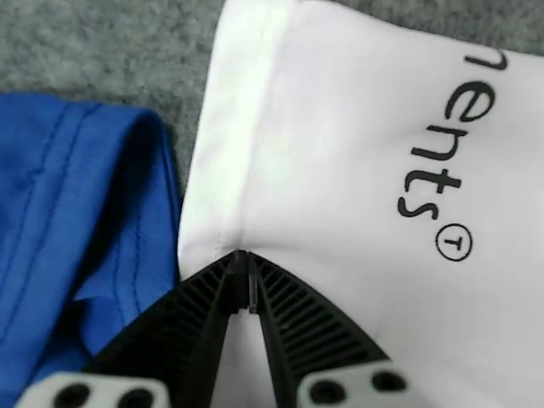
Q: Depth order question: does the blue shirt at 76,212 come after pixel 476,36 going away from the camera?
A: No
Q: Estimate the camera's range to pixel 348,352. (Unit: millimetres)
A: 85 mm
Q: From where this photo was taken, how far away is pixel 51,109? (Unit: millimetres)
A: 99 mm
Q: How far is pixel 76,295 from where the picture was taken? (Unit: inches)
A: 4.2 in
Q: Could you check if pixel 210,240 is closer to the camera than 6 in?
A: Yes
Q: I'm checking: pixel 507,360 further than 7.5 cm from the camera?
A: Yes
